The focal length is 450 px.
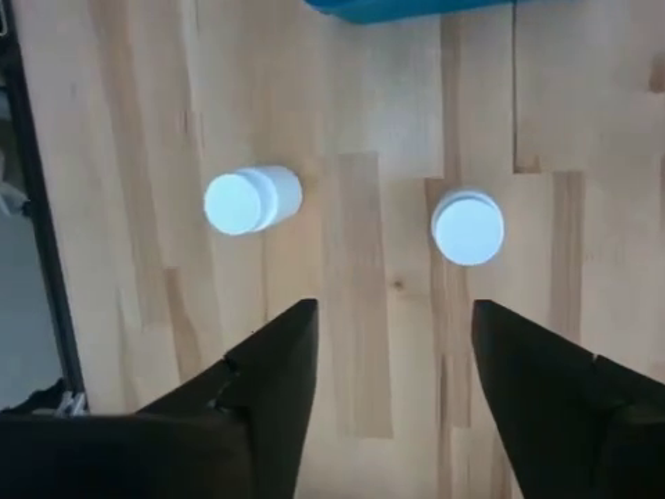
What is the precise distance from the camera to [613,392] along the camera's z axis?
0.060 m

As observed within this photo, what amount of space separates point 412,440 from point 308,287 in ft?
0.466

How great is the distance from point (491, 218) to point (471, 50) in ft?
0.398

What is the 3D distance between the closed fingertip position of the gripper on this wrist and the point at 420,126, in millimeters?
217

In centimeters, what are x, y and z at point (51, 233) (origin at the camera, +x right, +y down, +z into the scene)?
(-23.4, -1.3, 39.2)

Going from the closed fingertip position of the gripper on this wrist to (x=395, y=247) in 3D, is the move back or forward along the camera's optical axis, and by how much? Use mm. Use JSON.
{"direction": "forward", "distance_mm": 209}

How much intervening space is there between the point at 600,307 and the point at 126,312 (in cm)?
36.4

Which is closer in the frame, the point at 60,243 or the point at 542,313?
the point at 542,313

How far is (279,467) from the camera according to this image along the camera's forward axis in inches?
2.96

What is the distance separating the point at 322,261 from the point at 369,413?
0.125 m

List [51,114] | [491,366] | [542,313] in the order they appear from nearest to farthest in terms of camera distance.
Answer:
[491,366]
[542,313]
[51,114]

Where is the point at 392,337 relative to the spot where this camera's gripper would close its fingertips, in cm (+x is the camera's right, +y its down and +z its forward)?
(2.7, 4.6, 22.3)

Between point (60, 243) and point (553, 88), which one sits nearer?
point (553, 88)

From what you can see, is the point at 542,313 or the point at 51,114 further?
the point at 51,114

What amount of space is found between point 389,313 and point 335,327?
0.043m

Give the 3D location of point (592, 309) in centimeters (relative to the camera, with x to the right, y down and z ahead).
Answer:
(17.4, 4.0, 29.0)

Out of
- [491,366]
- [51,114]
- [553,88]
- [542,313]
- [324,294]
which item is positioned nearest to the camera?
[491,366]

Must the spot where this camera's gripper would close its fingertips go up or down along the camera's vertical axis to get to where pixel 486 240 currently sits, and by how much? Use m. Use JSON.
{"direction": "up", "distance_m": 0.023}

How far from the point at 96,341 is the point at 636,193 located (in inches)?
17.01

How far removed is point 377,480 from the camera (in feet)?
1.181

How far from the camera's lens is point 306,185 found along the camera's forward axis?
325 millimetres

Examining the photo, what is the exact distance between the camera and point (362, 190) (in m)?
0.316

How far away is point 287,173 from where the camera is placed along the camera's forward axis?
312 millimetres

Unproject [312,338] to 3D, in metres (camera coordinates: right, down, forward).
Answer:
(-0.004, 0.019, 0.098)

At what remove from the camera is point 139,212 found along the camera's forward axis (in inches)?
14.41

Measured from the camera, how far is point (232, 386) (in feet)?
0.221

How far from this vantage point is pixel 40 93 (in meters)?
0.368
